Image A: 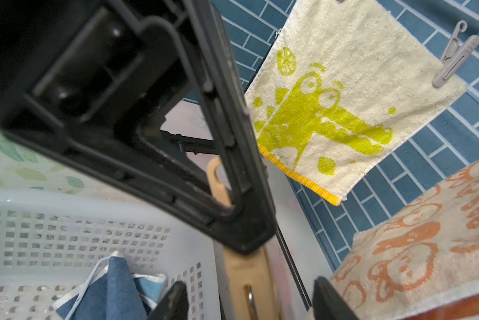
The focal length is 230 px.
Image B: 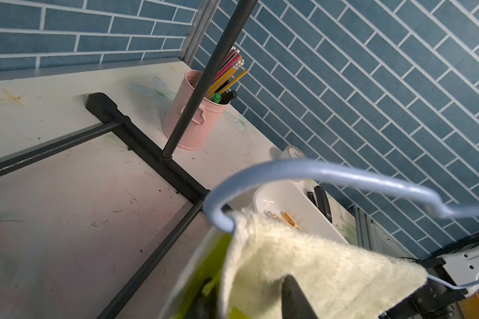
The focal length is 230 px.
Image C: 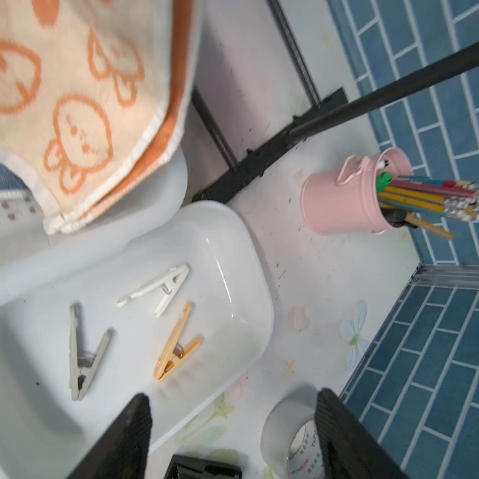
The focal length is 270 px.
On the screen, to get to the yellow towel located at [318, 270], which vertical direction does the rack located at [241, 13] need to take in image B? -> down
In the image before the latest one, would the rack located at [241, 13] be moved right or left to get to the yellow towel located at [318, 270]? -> right
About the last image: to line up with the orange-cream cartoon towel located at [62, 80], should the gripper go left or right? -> left
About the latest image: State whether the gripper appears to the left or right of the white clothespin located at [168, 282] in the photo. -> right
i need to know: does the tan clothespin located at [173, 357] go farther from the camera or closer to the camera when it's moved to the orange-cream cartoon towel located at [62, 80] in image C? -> closer
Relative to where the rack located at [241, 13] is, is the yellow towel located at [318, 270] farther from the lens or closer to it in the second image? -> closer
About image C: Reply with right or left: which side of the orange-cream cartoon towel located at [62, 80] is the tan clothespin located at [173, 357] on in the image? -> right
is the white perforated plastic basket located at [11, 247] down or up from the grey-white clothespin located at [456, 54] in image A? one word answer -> down
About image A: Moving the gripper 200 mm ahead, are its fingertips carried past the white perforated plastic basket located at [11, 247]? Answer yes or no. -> yes
